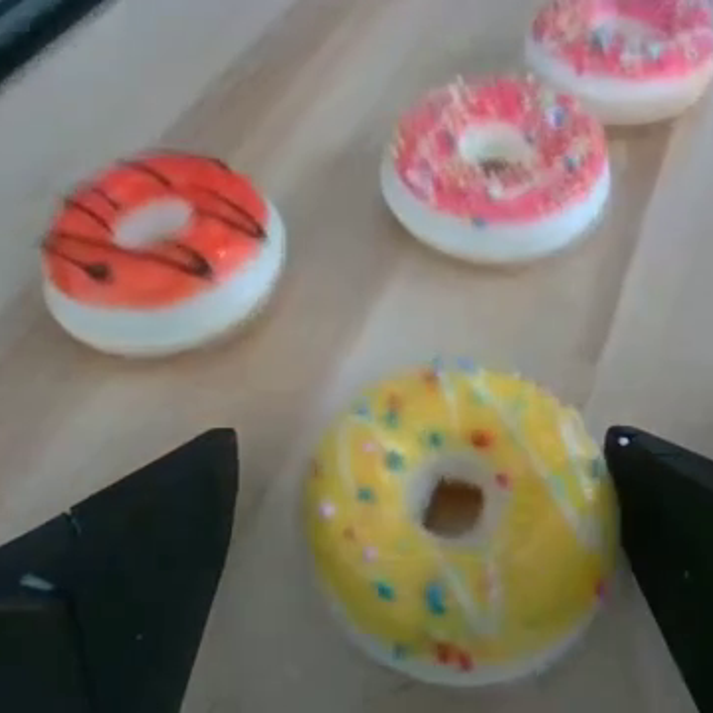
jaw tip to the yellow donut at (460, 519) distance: 0.014 m.
